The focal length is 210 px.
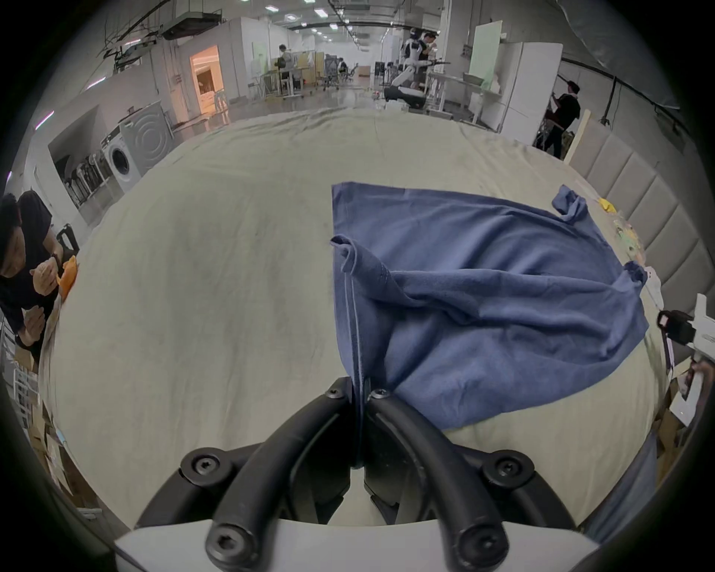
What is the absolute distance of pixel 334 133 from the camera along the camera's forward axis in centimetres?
42.9

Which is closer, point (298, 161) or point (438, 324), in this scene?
point (438, 324)

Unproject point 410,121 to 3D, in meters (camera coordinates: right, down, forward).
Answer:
(0.171, -0.530, 0.534)

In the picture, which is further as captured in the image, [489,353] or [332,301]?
[332,301]

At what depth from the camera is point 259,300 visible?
18.3 centimetres

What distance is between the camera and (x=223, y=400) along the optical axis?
0.133 metres

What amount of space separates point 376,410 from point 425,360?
81 mm

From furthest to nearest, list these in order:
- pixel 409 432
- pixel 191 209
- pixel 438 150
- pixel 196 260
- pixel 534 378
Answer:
1. pixel 438 150
2. pixel 191 209
3. pixel 196 260
4. pixel 534 378
5. pixel 409 432

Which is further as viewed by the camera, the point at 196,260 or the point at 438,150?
the point at 438,150

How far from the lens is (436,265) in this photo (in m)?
0.192

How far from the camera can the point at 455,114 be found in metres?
2.745

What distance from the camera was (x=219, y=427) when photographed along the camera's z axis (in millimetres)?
121

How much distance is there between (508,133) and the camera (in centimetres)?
201.0

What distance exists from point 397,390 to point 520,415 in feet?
0.402

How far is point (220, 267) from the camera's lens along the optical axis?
7.94 inches

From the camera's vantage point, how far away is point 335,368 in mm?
155

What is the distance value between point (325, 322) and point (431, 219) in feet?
0.546

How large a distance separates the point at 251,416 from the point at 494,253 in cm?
28.0

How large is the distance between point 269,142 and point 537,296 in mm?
586

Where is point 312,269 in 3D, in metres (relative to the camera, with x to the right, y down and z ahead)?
(-0.044, -0.017, 0.203)

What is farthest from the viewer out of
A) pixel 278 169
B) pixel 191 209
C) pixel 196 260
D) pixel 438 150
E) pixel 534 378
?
pixel 438 150

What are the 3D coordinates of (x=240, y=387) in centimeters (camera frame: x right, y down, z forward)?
(-9.4, 8.1, 14.1)

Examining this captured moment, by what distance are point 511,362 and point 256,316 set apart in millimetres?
221
